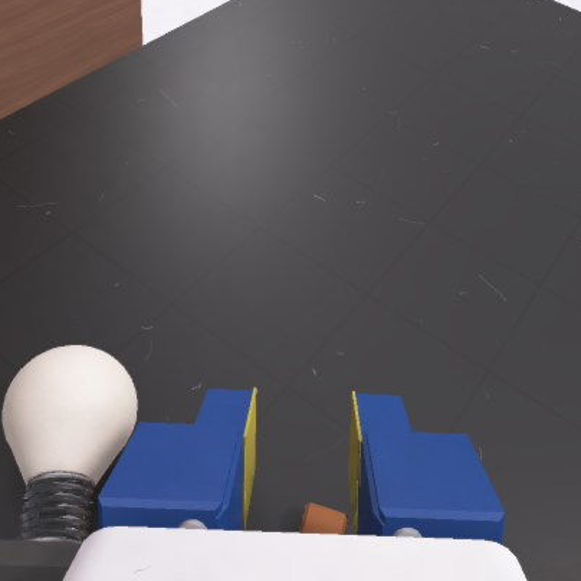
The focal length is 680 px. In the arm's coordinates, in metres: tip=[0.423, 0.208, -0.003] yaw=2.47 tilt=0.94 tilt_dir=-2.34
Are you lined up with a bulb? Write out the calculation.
Bulb: at (66, 435)
Where the gripper would land if it went straight down: (282, 502)
Gap right in the picture ~ -0.058 m
Gap up in the picture ~ 0.001 m
Picture right, in the arm's axes = (cos(yaw), sin(yaw)) = (cos(2.47), sin(2.47)) = (-0.783, 0.622)
Picture up, in the arm's axes = (-sin(yaw), cos(yaw)) = (-0.622, -0.783)
Move = gap right * picture right + gap up * picture up = -0.058 * (-0.783, 0.622) + 0.001 * (-0.622, -0.783) = (0.045, -0.037) m
New position = tip + move = (0.423, 0.208) + (0.045, -0.037) = (0.468, 0.171) m
Distance to move = sqrt(0.045**2 + (-0.037)**2) = 0.058 m
Lined up (within 0.02 m)? 0.058 >= 0.02, so no
